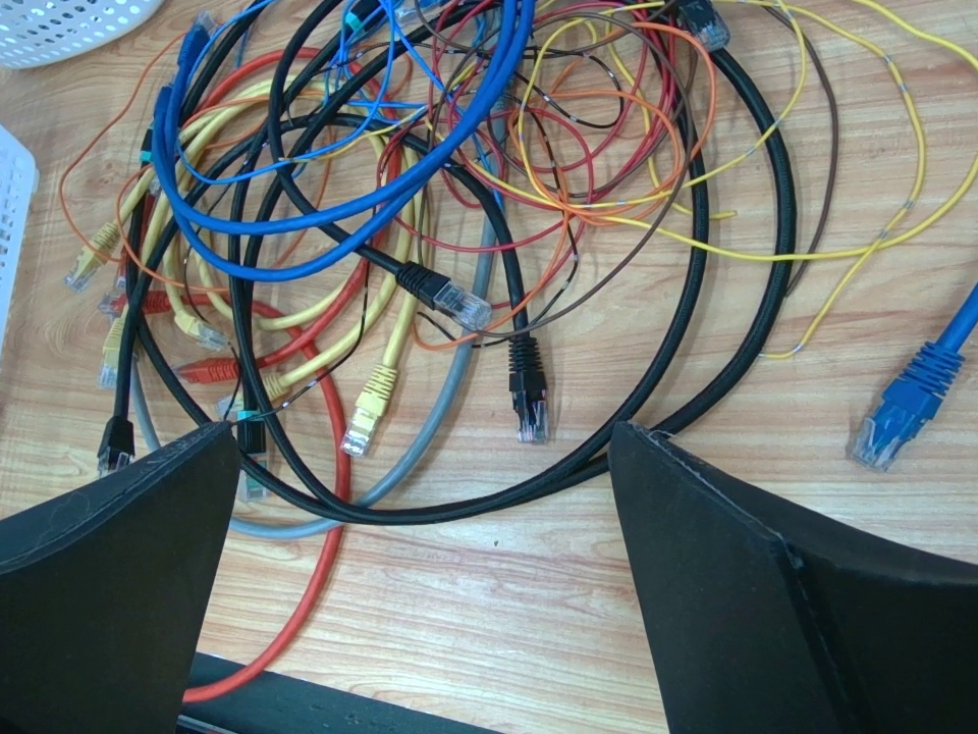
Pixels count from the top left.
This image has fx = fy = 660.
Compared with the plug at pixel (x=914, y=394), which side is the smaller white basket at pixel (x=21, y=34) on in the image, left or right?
Left.
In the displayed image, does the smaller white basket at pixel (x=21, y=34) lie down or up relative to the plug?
Up.
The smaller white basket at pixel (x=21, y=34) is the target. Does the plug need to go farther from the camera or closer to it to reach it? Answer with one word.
Farther.
